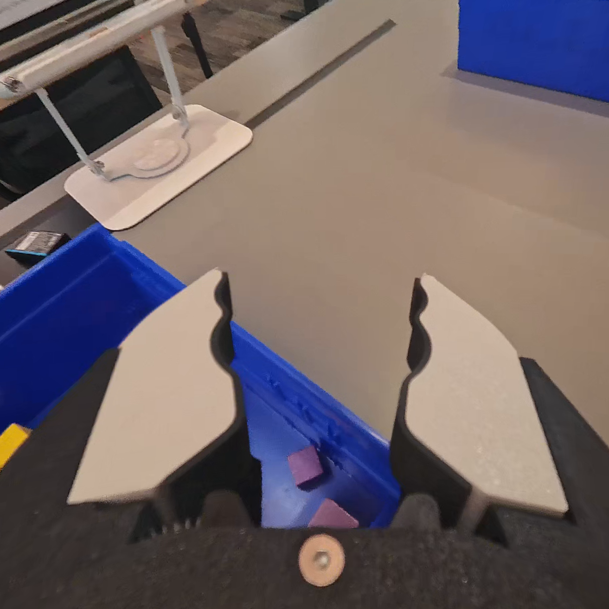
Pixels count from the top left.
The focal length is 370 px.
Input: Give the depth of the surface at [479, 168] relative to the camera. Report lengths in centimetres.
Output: ~39.7 centimetres
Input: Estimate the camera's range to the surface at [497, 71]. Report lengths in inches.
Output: ~18.6 inches
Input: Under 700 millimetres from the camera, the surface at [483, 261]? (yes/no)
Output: yes
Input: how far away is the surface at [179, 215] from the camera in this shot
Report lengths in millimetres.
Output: ~445 millimetres
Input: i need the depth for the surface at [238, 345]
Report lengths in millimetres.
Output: ~233 millimetres
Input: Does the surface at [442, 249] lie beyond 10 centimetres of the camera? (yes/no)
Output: yes
